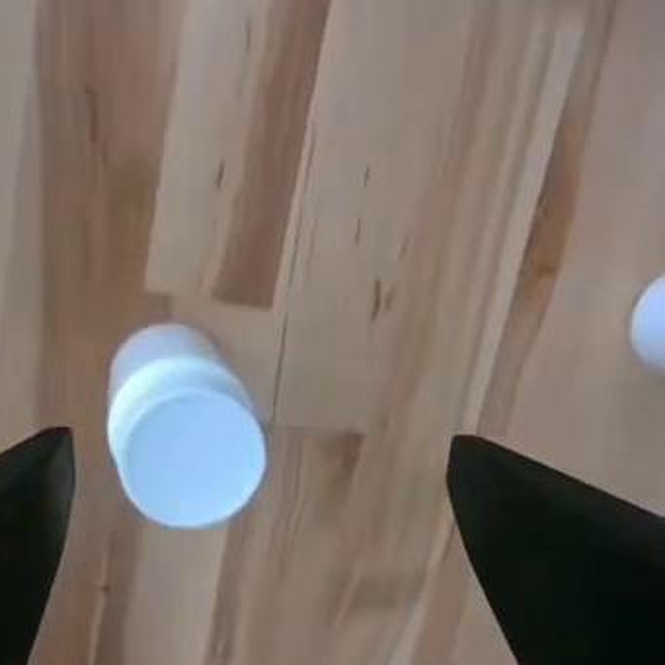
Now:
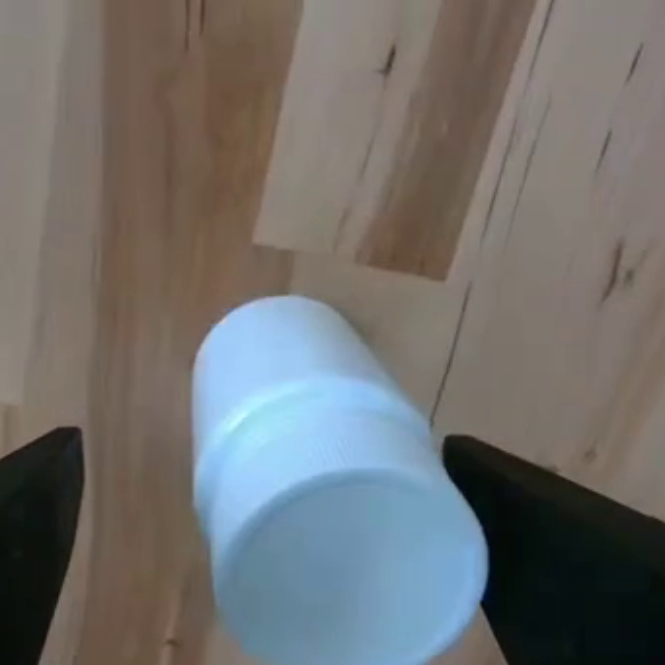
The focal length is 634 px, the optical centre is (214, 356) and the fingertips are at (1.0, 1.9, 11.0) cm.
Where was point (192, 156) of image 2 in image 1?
[99, 237]
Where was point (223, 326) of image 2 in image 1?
[127, 346]
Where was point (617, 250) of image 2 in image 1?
[377, 285]
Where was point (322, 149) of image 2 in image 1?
[183, 230]
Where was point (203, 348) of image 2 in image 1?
[115, 361]
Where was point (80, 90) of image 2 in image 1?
[28, 196]
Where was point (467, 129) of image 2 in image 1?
[271, 219]
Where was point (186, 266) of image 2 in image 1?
[100, 307]
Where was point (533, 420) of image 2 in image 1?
[342, 403]
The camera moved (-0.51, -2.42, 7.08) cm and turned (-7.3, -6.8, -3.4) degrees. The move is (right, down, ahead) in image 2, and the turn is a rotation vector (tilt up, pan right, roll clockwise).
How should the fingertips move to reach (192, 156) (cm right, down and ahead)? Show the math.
In image 1: (99, 237)
Lens distortion: small
Corrected for the turn = (99, 237) rotated by (7.3, 6.8, 3.4) degrees = (183, 149)
Shift in x = 183 - 192 = -9 px, too small to triangulate
Depth ≈ 13.1 cm
Right of the camera = (x - centre x) · depth / focal length = (192 - 214) · 13.1 / 634 = -0.5 cm
Down from the camera = (y - centre y) · depth / focal length = (156 - 356) · 13.1 / 634 = -4.1 cm
From the fingertips = (right, down, depth) - fingertips = (-0.5, -4.1, 13.1) - (1.0, 1.9, 11.0) = (-1.5, -6.0, 2.1) cm
Between the fingers? no
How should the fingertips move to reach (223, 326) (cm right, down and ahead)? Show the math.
In image 1: (127, 346)
Lens distortion: small
Corrected for the turn = (127, 346) rotated by (7.3, 6.8, 3.4) degrees = (205, 262)
Shift in y = 262 - 326 = -64 px
Pixels from centre = 262 - 356 = -94 px
Depth = (focal length · move down - pixels from centre · move ahead) / shift = (634 · (-2.42) - (-94) · 7.08) / (-64) = (-1534.28 - (-665.52)) / (-64) = -868.76 / (-64) = 13.6 cm
Right of the camera = (x - centre x) · depth / focal length = (223 - 214) · 13.6 / 634 = 0.2 cm
Down from the camera = (y - centre y) · depth / focal length = (326 - 356) · 13.6 / 634 = -0.6 cm
From the fingertips = (right, down, depth) - fingertips = (0.2, -0.6, 13.6) - (1.0, 1.9, 11.0) = (-0.8, -2.5, 2.6) cm
Between the fingers? no
